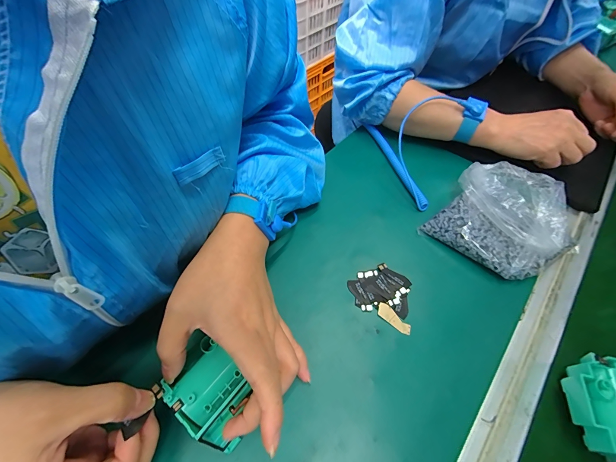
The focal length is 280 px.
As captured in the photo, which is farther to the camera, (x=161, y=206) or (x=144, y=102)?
(x=161, y=206)

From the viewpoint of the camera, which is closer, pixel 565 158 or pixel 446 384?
pixel 446 384

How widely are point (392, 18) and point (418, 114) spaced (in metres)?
0.118

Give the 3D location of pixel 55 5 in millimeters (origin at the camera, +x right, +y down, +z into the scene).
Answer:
(-102, -91, 115)

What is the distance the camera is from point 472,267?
12.83 inches

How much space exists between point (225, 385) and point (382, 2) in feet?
1.442

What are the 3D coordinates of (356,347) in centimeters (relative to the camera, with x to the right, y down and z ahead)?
(4.7, 11.1, 27.3)

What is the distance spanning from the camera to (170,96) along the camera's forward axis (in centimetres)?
18.1

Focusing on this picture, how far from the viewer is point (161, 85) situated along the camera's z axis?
17.6 cm

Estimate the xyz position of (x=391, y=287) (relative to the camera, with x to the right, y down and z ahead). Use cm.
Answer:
(8.8, 6.0, 30.0)

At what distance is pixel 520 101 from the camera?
520mm

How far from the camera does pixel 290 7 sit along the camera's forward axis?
0.811 feet

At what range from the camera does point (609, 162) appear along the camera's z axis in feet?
1.393

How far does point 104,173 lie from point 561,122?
48.8 cm

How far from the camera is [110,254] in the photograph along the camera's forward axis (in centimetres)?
18.4

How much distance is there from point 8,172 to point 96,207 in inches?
1.59

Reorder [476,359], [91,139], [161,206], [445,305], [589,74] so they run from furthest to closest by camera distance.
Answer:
[589,74], [445,305], [476,359], [161,206], [91,139]

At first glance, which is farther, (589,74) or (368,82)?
(589,74)

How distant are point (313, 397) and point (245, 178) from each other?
0.688 feet

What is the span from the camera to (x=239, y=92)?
0.210 m

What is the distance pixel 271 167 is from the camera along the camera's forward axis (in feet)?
0.938

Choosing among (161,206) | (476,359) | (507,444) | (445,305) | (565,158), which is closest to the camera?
(161,206)

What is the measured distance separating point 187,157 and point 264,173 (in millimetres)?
90
